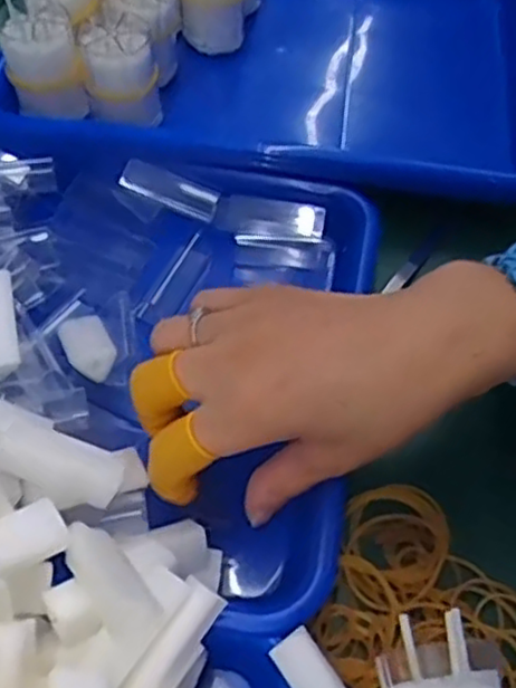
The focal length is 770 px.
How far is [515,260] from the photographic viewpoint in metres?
0.308

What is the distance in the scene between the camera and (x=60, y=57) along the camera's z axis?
17.22 inches

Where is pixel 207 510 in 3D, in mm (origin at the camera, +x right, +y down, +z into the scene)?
(-22, 72, 337)

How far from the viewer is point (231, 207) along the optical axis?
0.440m

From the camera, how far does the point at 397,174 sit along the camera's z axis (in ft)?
1.421

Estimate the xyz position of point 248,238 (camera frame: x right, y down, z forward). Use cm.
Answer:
(-0.5, -6.0, 43.9)

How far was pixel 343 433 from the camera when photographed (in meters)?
0.291

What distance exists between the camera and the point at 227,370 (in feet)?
0.959

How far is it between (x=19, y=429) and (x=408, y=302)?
0.507ft

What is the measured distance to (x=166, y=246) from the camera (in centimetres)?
44.1

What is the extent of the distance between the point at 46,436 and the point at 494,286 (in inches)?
7.15

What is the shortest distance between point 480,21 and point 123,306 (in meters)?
0.381

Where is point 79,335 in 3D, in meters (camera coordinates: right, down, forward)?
(-0.084, -0.004, 0.376)

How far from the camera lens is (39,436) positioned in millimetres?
294

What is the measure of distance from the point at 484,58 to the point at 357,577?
451 mm

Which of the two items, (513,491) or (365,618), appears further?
(513,491)

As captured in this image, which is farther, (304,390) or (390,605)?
(390,605)

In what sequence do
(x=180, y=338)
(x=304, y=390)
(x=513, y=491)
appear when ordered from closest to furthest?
1. (x=304, y=390)
2. (x=180, y=338)
3. (x=513, y=491)

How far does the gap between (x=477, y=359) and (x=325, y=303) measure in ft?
0.211

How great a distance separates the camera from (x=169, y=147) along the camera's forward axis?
1.448ft

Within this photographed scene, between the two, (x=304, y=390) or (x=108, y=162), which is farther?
(x=108, y=162)

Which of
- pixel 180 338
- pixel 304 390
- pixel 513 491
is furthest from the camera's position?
pixel 513 491

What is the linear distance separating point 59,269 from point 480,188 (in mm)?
235
